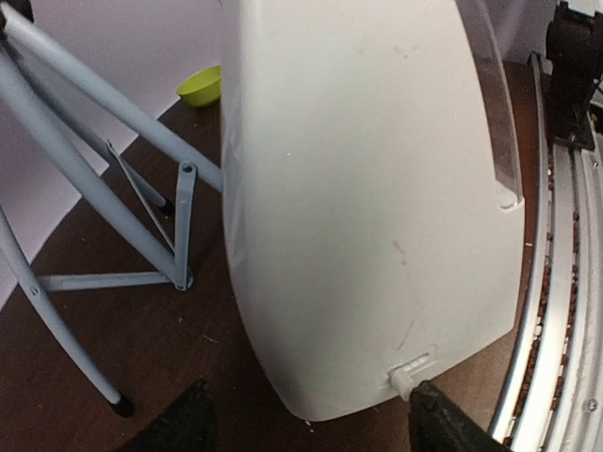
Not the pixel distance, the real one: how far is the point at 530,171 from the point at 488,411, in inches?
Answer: About 10.2 inches
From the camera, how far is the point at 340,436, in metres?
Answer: About 0.198 metres
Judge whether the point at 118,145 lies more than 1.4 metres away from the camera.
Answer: Nope
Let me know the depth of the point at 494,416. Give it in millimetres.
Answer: About 176 millimetres
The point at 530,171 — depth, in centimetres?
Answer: About 29.3 centimetres
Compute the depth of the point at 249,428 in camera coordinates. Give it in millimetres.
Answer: About 215 millimetres
